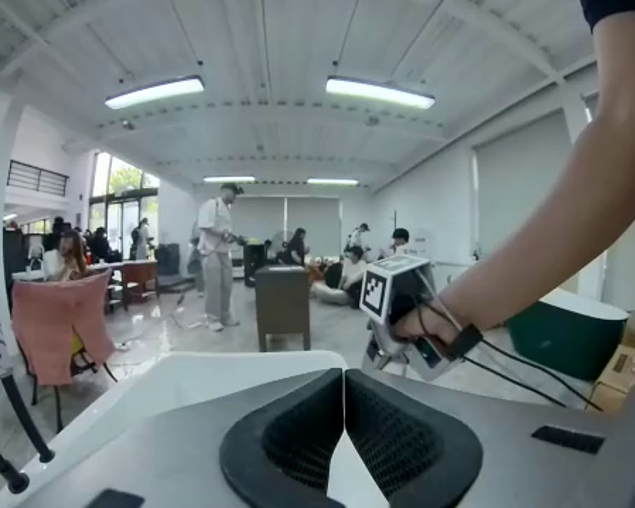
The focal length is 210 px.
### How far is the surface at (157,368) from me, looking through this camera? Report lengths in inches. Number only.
23.4

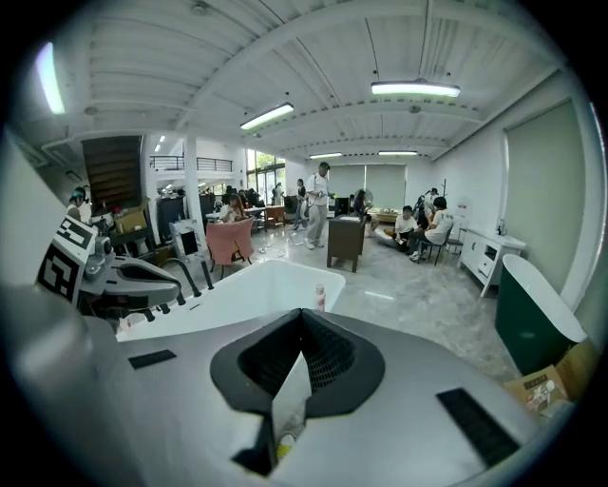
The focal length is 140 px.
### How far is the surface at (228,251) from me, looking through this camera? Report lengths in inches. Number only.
67.6

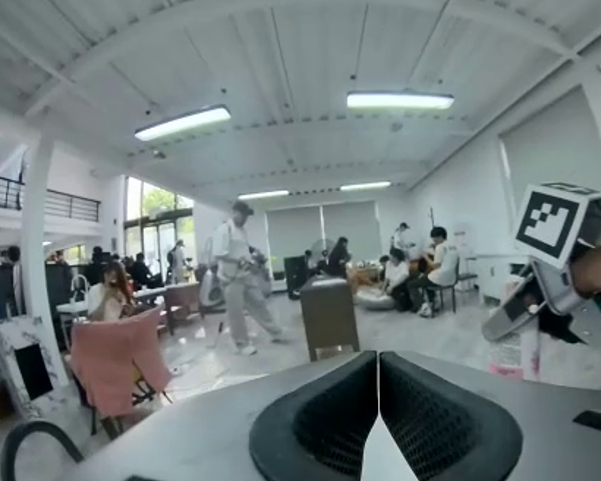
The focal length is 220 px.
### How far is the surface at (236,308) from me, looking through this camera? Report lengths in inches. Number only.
103.4

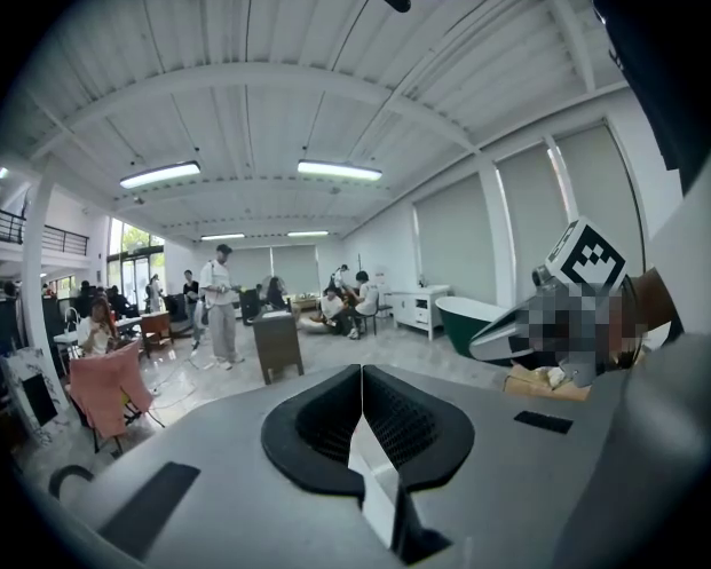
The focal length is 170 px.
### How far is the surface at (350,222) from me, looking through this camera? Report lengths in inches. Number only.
194.6

